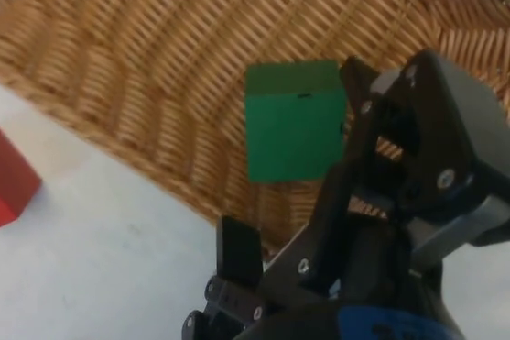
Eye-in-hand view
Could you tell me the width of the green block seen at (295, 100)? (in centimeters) approx. 4.8 cm
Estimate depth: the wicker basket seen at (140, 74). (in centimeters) approx. 32.7 cm
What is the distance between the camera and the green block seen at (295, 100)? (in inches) approx. 10.8 in
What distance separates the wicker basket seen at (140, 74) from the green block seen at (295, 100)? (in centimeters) approx. 10.2 cm
